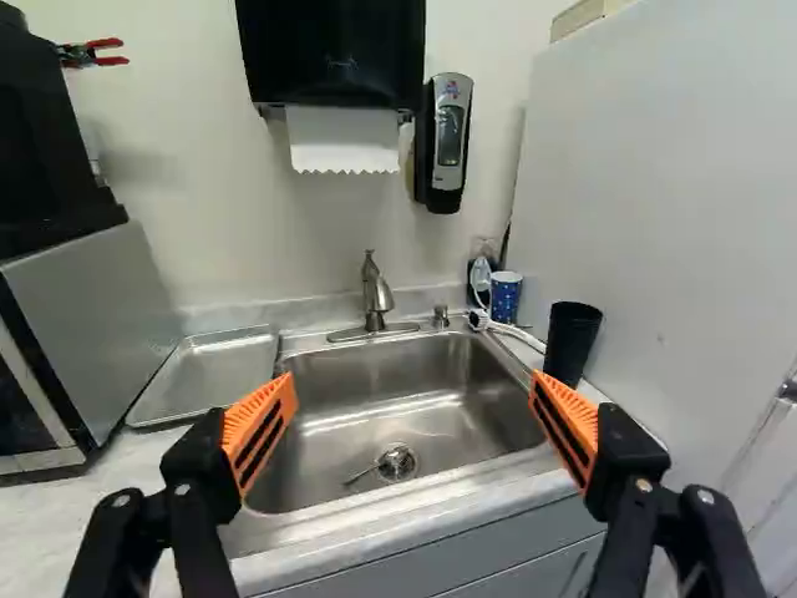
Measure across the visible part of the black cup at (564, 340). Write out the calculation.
Physical size ≈ 8.2 cm
Endpoints: (548, 335), (590, 349)
Size in the image = √((590 − 548)² + (349 − 335)²) = 44 px
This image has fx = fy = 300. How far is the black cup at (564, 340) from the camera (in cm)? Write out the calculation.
Distance = focal length × physical size / size in the image = 300 × 8.2 / 44 = 55.9 cm
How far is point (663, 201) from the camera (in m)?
0.46
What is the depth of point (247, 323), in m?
0.81
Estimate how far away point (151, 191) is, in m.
0.66
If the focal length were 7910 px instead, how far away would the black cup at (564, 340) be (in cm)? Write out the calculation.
Distance = focal length × physical size / size in the image = 7910 × 8.2 / 44 = 1474.1 cm
